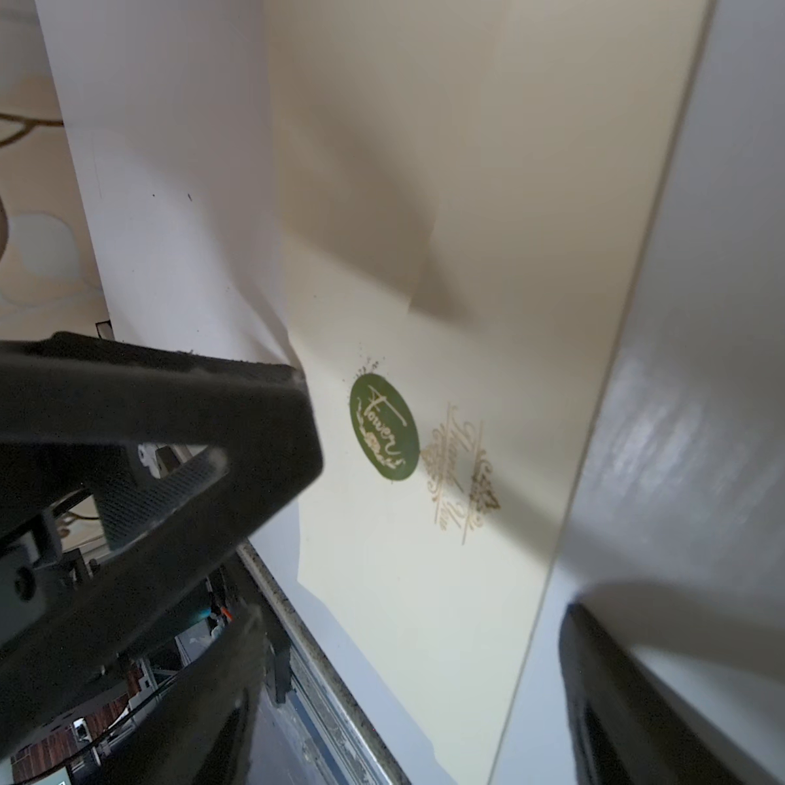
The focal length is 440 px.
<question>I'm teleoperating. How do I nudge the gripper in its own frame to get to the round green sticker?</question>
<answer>7 millimeters to the left, 18 millimeters up, 48 millimeters forward</answer>
